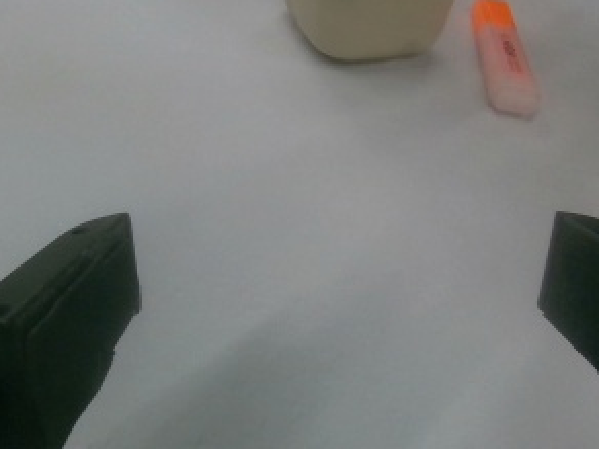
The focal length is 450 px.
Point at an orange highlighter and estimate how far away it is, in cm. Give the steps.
Location: (507, 74)
Edge pixels: (482, 63), (524, 52)
Size in pixels = sqrt((524 - 482)**2 + (63 - 52)**2) = 43 px
Physical size ~ 2.5 cm
Distance = focal length * physical size / size in pixels = 450 * 2.5 / 43 = 26.2 cm
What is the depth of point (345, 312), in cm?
15.3
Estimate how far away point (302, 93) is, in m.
0.23
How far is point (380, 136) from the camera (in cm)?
21.6
